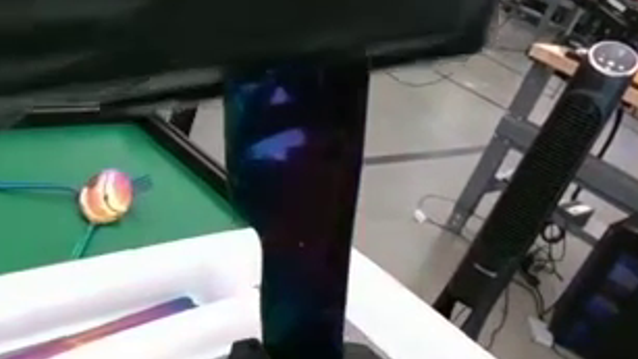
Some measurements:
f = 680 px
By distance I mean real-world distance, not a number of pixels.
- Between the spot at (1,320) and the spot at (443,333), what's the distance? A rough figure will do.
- Roughly 0.32 meters in a straight line.
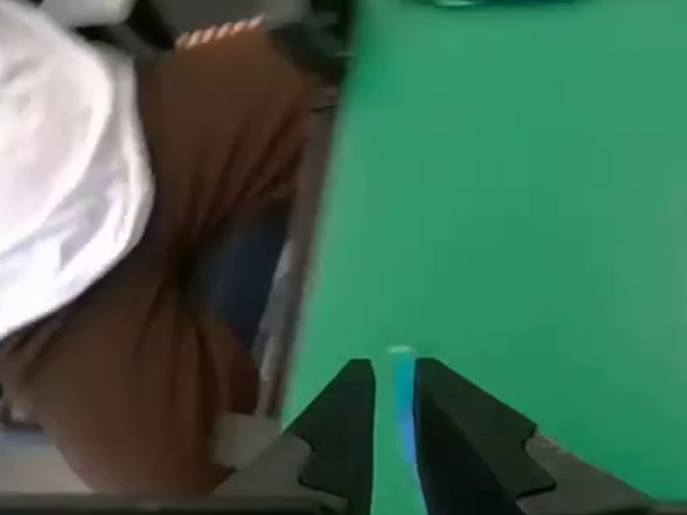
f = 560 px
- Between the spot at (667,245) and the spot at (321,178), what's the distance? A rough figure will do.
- Roughly 0.16 meters in a straight line.
